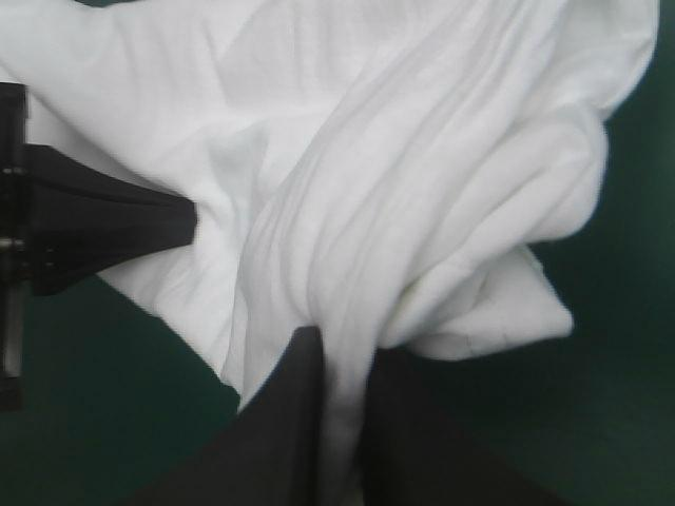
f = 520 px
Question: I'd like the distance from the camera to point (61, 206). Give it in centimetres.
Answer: Roughly 19.8 cm from the viewpoint.

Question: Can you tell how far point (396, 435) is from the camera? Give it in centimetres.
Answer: About 7.7 cm from the camera.

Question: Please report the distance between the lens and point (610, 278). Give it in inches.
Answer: I'd say 6.0 in.

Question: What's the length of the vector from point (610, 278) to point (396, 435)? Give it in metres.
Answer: Best guess: 0.105 m.

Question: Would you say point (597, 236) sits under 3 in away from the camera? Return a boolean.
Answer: false

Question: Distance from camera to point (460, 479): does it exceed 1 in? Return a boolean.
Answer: true

